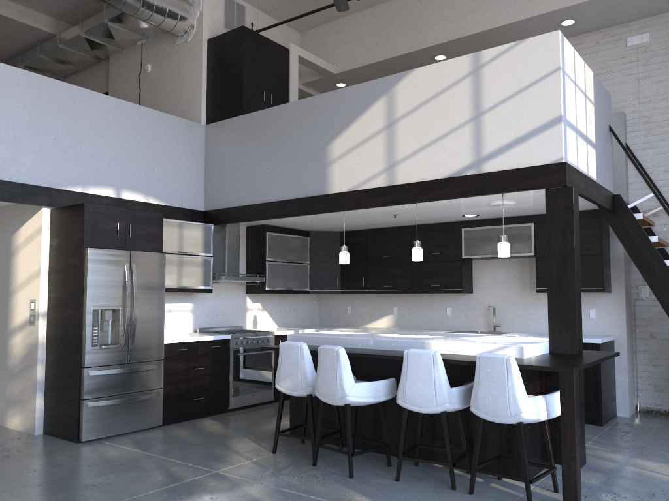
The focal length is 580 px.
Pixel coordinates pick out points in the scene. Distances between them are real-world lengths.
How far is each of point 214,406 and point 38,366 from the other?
1.85m

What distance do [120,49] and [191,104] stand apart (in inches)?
74.9

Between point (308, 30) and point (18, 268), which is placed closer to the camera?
point (18, 268)

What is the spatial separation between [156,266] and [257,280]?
1635mm

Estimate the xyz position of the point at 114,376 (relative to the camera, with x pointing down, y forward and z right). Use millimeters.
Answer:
(1098, 5445, -2066)

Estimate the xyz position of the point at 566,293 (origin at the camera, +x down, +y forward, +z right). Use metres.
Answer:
(0.27, 4.58, 1.83)

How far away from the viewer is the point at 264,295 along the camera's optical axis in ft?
26.5

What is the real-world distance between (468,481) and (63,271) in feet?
13.4

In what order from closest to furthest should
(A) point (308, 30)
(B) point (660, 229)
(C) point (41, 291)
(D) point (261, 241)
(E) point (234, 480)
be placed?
(E) point (234, 480) → (C) point (41, 291) → (B) point (660, 229) → (D) point (261, 241) → (A) point (308, 30)

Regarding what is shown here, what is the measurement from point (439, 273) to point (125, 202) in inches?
153

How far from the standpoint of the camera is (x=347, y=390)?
4.29 metres

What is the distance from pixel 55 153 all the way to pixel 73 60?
3.75 metres

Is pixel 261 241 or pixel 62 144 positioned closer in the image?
pixel 62 144

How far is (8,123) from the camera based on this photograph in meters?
5.42

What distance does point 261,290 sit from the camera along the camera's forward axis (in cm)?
762

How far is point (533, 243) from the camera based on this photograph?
22.1 feet

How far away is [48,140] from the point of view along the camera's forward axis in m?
5.72

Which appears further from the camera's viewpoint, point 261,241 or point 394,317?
point 394,317

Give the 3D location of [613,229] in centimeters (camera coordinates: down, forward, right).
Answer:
(-31, 603, 291)

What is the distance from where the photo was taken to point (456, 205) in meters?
6.13

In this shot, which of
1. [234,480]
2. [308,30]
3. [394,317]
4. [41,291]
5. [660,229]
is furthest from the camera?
[308,30]

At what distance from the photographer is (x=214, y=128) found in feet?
23.7

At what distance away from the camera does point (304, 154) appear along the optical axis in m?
6.31
